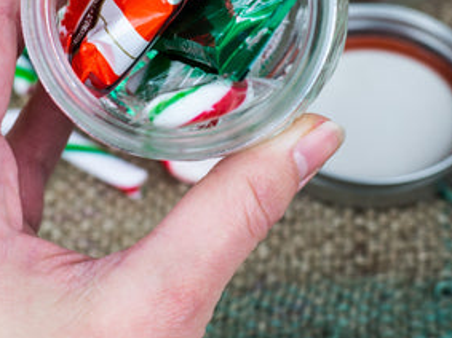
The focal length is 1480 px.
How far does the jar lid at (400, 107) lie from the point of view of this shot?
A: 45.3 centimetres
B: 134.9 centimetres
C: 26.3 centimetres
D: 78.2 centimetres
A
